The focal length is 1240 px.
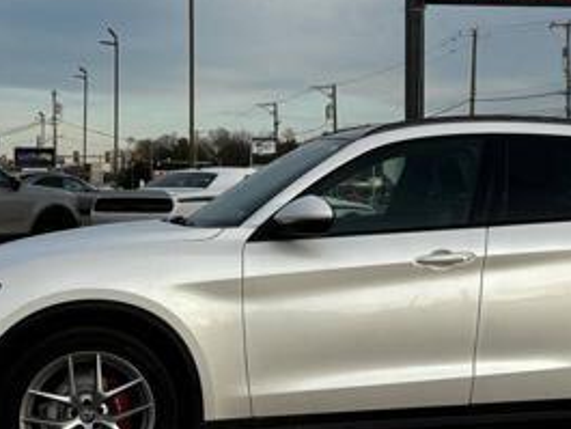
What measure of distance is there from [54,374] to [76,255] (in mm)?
504

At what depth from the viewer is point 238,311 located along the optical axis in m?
5.41

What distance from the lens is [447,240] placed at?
5.56 metres

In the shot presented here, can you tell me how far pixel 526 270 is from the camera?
557cm

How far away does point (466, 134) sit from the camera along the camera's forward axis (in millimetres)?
5843

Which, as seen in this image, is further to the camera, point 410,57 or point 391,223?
point 410,57

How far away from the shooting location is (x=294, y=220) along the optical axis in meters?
5.33

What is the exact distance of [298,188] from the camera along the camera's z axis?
5635mm

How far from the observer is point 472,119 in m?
5.88

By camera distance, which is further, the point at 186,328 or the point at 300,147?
the point at 300,147

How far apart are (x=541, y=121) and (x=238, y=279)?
1694mm

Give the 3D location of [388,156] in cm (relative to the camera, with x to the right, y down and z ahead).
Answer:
(48, -27, 573)

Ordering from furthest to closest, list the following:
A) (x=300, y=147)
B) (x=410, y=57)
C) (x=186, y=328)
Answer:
(x=410, y=57)
(x=300, y=147)
(x=186, y=328)

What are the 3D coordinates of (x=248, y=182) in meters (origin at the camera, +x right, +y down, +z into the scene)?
(-0.18, -0.17, 6.38)

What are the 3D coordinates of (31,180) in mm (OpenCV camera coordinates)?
(-4672, -653, 23596)

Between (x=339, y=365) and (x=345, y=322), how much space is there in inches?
7.5

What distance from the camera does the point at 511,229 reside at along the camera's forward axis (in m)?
5.64

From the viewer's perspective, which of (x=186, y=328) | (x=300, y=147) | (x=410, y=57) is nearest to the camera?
(x=186, y=328)

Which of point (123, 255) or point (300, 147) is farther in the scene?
point (300, 147)

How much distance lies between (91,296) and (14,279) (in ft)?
1.10

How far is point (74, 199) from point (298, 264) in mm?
16314

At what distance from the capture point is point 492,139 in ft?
19.2

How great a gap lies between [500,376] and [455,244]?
62 cm
